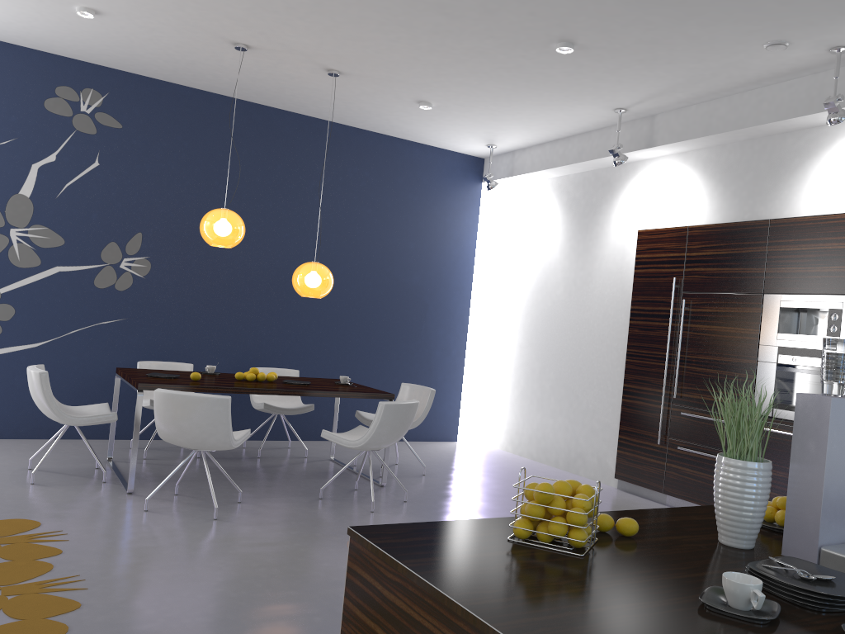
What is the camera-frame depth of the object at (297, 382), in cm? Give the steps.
Opposite edges: (283, 381), (310, 383)
Physical span across the line of sight ≈ 22.9 cm
Span in pixels = √((310 - 283)² + (383 - 381)²) = 27 px
Focal length ≈ 730 px
Depth = focal length × physical span / span in pixels = 730 × 22.9 / 27 = 619.1 cm
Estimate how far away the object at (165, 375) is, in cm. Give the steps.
Opposite edges: (146, 374), (178, 376)
Physical span across the line of sight ≈ 25.1 cm
Span in pixels = √((178 - 146)² + (376 - 374)²) = 32 px
Depth = focal length × physical span / span in pixels = 730 × 25.1 / 32 = 572.6 cm
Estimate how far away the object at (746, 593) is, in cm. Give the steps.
Opposite edges: (705, 589), (780, 610)
Physical span across the line of sight ≈ 16.4 cm
Span in pixels = √((780 - 705)² + (610 - 589)²) = 78 px
Depth = focal length × physical span / span in pixels = 730 × 16.4 / 78 = 153.5 cm
